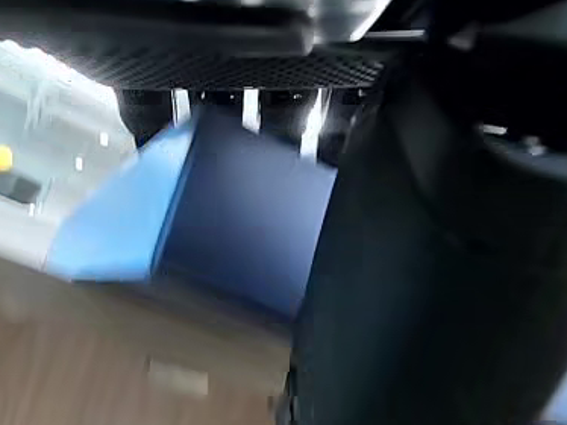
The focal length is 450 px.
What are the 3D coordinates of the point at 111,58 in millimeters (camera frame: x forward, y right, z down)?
(66, -26, -23)

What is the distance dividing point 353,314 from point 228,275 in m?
0.034

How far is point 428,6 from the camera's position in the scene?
0.057 metres

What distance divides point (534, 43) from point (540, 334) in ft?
0.111

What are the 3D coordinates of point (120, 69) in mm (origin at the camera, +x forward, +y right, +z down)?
(71, -26, -23)

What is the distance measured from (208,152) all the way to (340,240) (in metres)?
0.041

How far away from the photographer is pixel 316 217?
100 millimetres

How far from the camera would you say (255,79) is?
0.080 meters

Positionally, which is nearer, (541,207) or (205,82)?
(541,207)

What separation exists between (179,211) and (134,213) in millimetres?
21

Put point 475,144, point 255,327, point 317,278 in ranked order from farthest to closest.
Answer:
point 255,327 → point 317,278 → point 475,144

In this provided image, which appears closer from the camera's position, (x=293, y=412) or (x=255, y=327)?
(x=293, y=412)

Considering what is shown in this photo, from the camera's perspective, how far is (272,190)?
0.322 feet

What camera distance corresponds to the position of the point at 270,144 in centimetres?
10.2

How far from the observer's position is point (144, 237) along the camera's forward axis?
0.090 meters

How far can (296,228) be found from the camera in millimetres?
98

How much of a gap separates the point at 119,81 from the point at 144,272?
0.035m

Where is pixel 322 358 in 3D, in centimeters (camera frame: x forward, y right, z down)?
(6.9, 0.6, 2.2)

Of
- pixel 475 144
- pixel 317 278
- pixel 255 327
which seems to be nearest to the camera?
pixel 475 144

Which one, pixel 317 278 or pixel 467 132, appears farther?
pixel 317 278

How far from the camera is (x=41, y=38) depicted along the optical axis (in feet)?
0.193

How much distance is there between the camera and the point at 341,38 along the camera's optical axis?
0.063m

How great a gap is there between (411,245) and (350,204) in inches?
0.43
